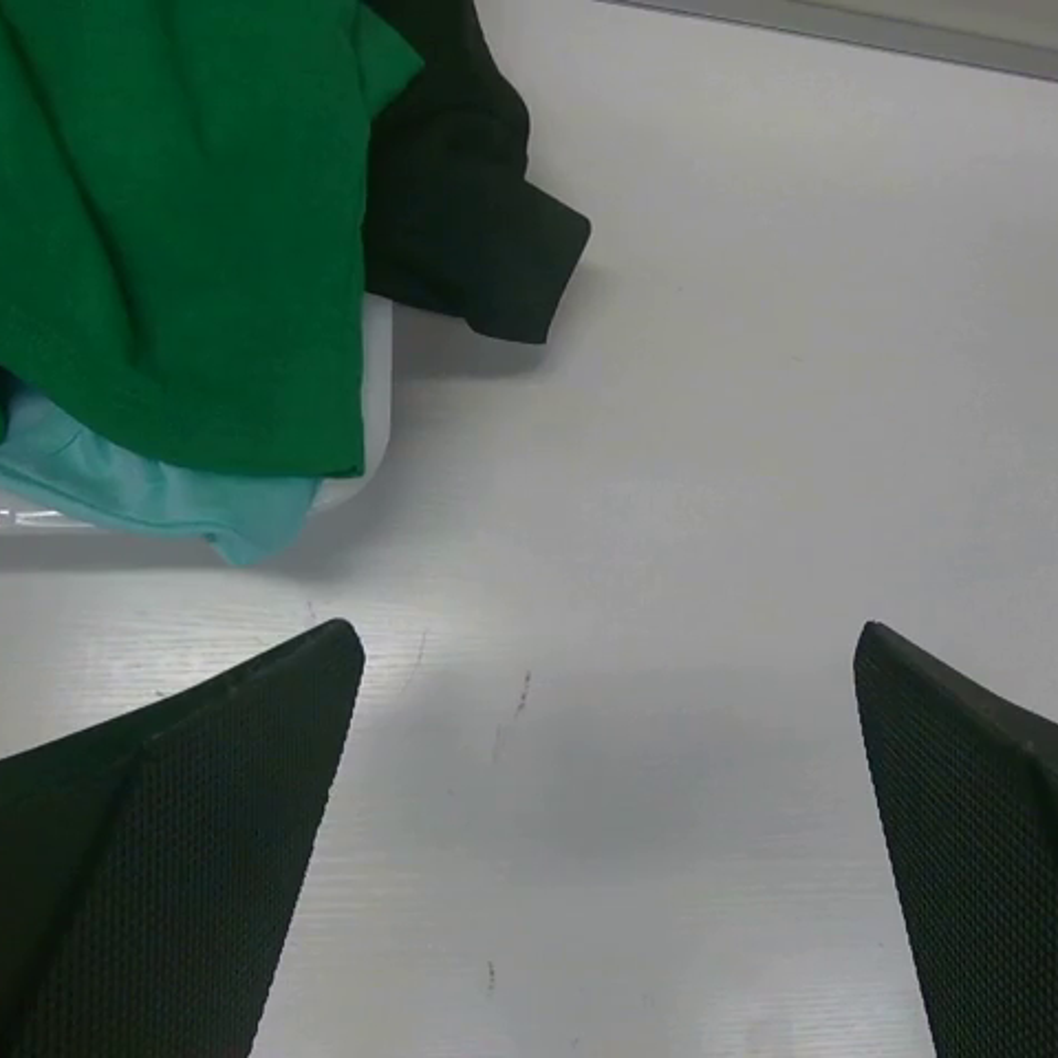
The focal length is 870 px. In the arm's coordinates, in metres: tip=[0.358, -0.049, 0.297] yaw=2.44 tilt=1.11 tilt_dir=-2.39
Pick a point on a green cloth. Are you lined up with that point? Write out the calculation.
Green cloth: at (148, 164)
Where the gripper would land, going straight down: (485, 693)
Gap right in the image: about -0.125 m
Gap up in the image: about 0.159 m
Image right, in the arm's axes = (cos(yaw), sin(yaw)) = (cos(2.44), sin(2.44)) = (-0.764, 0.645)
Image up, in the arm's axes = (-sin(yaw), cos(yaw)) = (-0.645, -0.764)
Move = gap right * image right + gap up * image up = -0.125 * (-0.764, 0.645) + 0.159 * (-0.645, -0.764) = (-0.007, -0.202) m
New position = tip + move = (0.358, -0.049) + (-0.007, -0.202) = (0.351, -0.251) m
Length of the move = sqrt((-0.007)^2 + (-0.202)^2) = 0.202 m
Lined up (within 0.02 m)? 0.202 >= 0.02, so no
